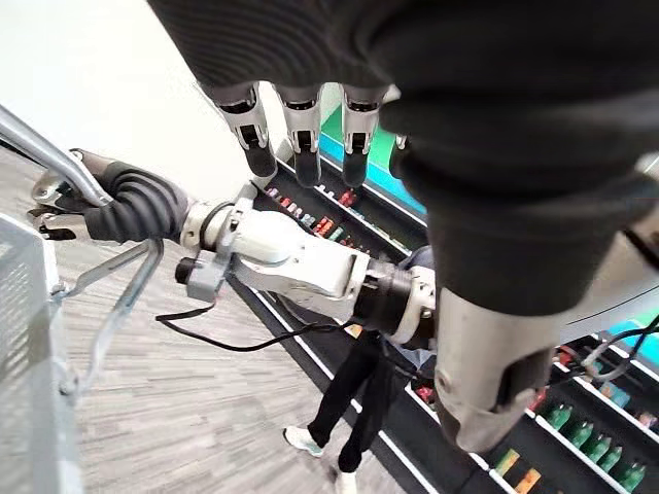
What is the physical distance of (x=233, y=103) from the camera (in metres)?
0.107

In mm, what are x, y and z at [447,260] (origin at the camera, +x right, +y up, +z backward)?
(37, -2, -106)

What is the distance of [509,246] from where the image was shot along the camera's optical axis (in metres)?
0.087

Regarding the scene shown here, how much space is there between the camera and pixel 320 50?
0.074 m

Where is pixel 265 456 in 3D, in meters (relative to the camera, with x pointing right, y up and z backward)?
(-0.348, -0.950, -1.486)

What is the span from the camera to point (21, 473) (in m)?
0.217

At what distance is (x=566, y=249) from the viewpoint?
0.085 metres

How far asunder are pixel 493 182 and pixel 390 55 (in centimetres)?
3.7

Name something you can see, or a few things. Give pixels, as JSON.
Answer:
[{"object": "person", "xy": [350, 396]}]

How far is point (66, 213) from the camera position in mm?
269

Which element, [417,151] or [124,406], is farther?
[124,406]

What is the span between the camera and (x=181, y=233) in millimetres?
297

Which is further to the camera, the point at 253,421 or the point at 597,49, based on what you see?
the point at 253,421

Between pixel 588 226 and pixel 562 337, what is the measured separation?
226 millimetres

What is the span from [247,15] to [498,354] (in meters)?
0.134

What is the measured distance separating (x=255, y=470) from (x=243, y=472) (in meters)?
0.071

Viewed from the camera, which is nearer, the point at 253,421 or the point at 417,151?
the point at 417,151

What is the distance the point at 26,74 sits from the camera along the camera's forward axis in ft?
5.680
